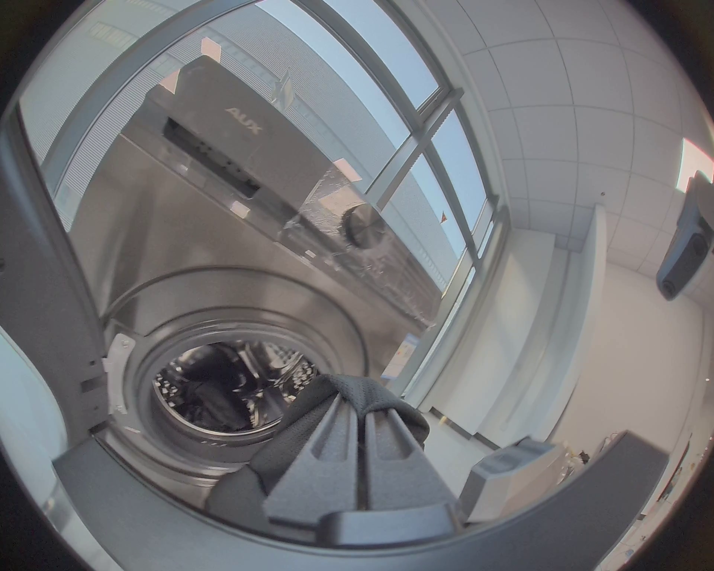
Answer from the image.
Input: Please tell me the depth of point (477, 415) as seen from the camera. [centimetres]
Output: 166.9 centimetres.
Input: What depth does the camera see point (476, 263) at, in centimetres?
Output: 215.7 centimetres.
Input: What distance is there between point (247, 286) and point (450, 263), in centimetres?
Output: 214.5 centimetres.
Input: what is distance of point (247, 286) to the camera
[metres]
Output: 0.200 metres.
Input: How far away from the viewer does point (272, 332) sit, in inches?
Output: 9.0 inches.
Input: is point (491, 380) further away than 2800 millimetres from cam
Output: No.
